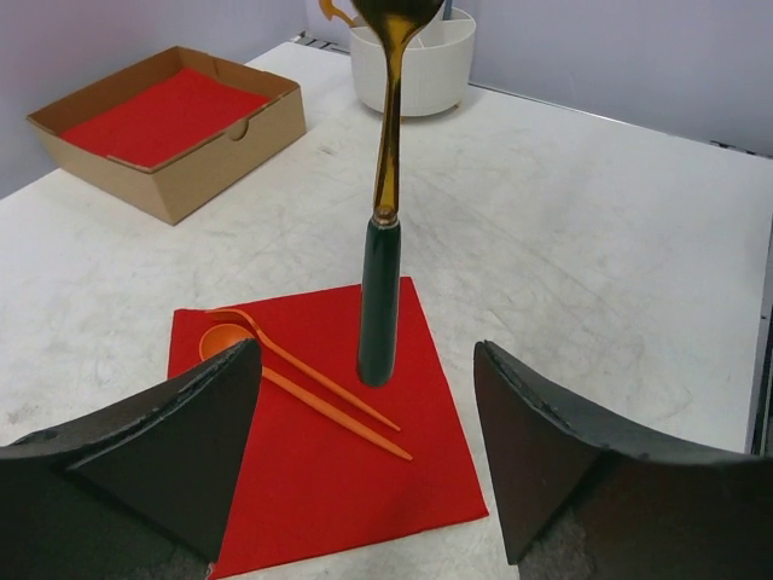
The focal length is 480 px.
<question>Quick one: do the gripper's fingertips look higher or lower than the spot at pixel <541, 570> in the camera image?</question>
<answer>higher</answer>
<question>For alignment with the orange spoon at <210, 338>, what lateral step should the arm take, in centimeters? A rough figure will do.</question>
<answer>left: 13cm</answer>
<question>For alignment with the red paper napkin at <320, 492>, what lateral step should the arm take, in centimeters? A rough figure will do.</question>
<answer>left: 3cm</answer>
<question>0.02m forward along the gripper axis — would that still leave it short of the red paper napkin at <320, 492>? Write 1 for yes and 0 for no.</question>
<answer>0</answer>
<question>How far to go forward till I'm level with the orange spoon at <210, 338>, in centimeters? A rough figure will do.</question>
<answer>11cm</answer>
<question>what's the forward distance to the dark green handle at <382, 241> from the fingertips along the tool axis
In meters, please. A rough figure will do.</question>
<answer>0.03m</answer>
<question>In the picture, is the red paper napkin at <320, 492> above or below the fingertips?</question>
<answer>below</answer>
